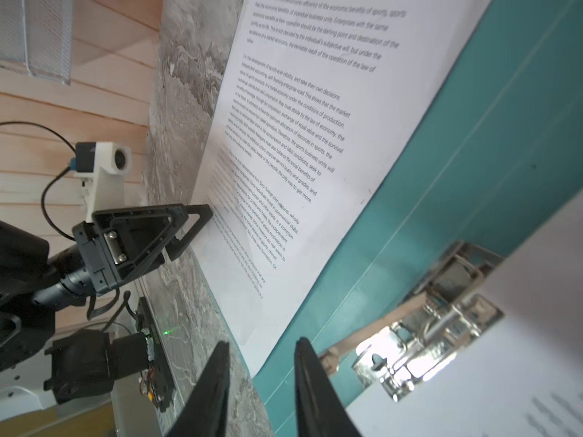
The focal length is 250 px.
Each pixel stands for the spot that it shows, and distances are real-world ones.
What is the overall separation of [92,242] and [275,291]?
0.537 feet

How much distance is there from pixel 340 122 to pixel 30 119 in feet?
1.91

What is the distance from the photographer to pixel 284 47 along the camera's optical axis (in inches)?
7.71

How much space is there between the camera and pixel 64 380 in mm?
291

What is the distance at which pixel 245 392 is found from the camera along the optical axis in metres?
0.24

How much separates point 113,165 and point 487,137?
0.29 m

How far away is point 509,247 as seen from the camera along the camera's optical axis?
0.11 meters

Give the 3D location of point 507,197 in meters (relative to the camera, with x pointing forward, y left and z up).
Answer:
(0.112, -0.086, 0.008)

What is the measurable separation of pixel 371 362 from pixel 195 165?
0.28 metres

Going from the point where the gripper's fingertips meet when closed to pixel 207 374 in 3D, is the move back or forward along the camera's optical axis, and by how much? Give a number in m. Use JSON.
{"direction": "back", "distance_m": 0.021}

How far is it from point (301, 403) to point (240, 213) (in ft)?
0.58

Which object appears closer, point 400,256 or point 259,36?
point 400,256

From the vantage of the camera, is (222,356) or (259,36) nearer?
(222,356)

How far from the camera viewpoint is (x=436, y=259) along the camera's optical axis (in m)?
0.13

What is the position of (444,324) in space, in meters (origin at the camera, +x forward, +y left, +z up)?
(0.126, -0.070, -0.046)

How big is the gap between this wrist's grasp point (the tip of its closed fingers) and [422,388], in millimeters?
93

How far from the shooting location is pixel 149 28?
0.45 meters

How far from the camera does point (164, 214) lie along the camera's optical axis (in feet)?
0.67

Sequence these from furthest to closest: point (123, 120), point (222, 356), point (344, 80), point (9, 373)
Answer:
point (123, 120)
point (9, 373)
point (344, 80)
point (222, 356)

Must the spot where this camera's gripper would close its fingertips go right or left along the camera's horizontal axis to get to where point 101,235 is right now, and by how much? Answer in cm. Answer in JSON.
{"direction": "left", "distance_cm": 14.6}

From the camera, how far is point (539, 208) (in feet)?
0.35

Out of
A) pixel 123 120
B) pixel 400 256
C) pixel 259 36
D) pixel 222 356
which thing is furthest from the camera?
pixel 123 120

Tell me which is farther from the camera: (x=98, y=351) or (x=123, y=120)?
(x=123, y=120)

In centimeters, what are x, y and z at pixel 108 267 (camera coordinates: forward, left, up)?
(18.8, 15.6, -3.9)

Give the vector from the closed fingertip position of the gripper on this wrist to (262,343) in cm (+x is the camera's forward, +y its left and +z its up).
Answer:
(12.1, 1.2, -5.4)

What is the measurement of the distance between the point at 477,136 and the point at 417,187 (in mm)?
29

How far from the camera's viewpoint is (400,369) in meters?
0.14
